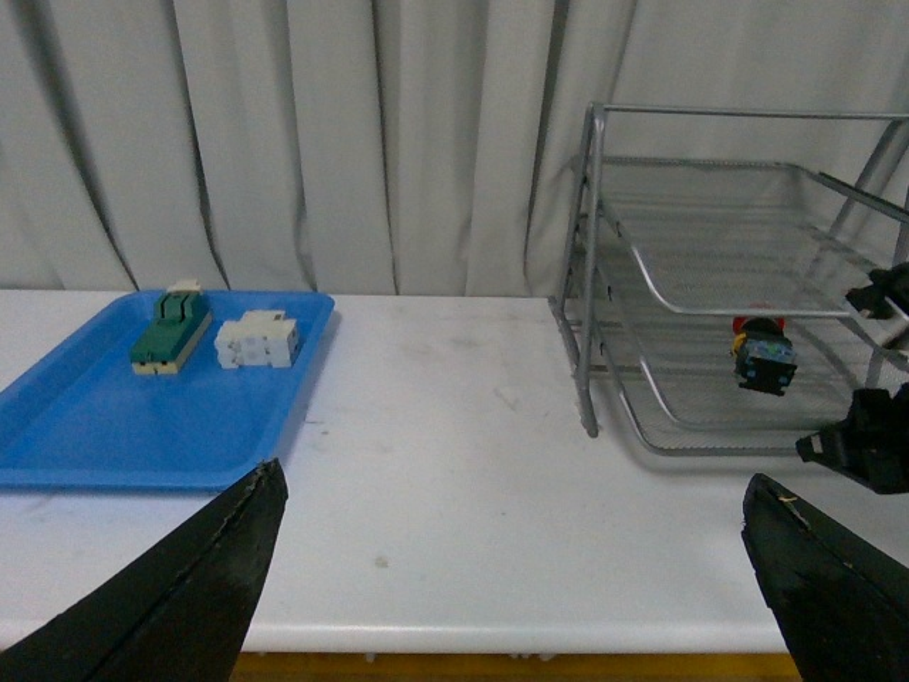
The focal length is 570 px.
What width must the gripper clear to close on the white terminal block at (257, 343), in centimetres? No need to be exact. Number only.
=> 9
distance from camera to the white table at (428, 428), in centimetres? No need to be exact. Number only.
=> 54
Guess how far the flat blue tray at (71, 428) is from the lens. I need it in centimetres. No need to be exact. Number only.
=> 52
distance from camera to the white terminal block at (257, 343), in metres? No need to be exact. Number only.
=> 0.60
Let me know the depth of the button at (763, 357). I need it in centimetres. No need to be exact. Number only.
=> 44
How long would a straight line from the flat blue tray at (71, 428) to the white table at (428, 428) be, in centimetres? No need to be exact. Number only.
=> 33
